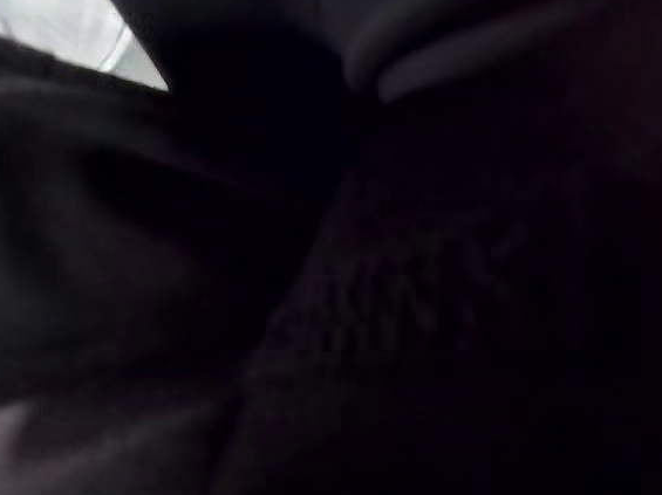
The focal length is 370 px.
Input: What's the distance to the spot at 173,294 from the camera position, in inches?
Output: 2.8 in
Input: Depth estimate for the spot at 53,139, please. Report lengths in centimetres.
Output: 7.7 cm
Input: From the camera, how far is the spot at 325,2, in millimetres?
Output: 63 mm
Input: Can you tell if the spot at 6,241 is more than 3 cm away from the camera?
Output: yes
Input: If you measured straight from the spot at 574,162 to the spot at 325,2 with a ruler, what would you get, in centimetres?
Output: 4.6 cm
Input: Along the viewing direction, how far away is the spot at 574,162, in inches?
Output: 1.8 in
